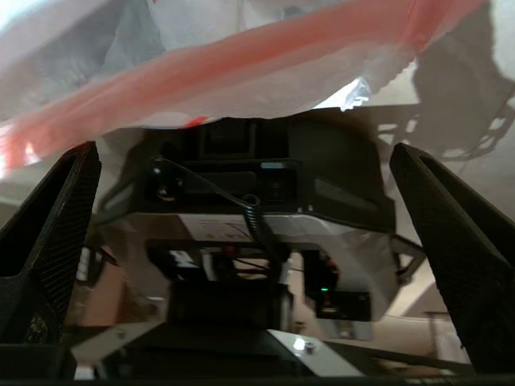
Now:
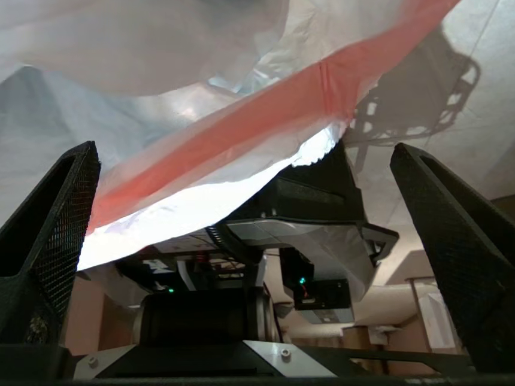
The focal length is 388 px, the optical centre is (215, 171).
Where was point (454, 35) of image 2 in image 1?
[504, 59]
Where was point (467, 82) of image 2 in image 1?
[512, 108]
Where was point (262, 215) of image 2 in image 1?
[299, 210]
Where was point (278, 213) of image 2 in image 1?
[314, 210]
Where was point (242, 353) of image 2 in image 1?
[266, 340]
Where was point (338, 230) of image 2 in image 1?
[369, 236]
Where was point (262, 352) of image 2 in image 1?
[285, 342]
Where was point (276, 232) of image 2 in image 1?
[309, 230]
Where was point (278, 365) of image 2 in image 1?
[302, 356]
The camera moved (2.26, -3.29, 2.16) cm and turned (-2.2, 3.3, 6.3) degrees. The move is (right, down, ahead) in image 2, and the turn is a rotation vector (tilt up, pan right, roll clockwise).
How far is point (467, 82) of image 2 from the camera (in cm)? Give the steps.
Same point in image 1: (512, 108)
Lens distortion: too large to triangulate
Depth ≈ 60.9 cm
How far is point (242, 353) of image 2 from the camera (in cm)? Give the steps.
Same point in image 1: (266, 340)
Lens distortion: small
With the camera's turn undone = (266, 340) rotated by (2.2, -3.3, -6.3) degrees = (260, 316)
Parallax in y = 316 - 353 = -37 px
Pixels from centre = 316 - 171 = 145 px
Depth = (focal length · move down - pixels from centre · move ahead) / parallax = (388 · (-3.29) - 145 · 2.16) / (-37) = (-1276.52 - 313.2) / (-37) = -1589.72 / (-37) = 43.0 cm
